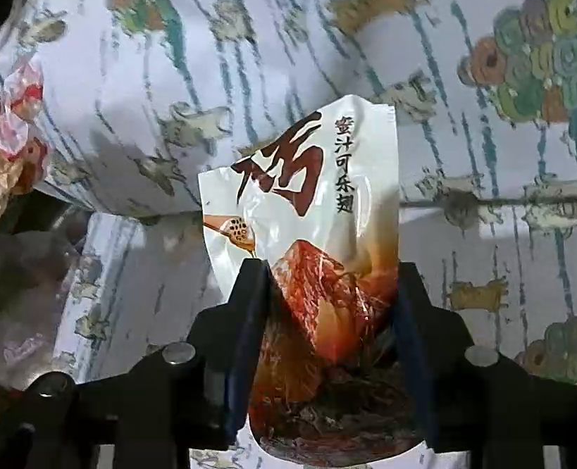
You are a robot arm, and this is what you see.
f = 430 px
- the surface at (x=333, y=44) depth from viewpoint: 7 inches.
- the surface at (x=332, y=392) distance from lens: 4 inches.
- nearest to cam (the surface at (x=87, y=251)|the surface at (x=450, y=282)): The surface at (x=450, y=282).
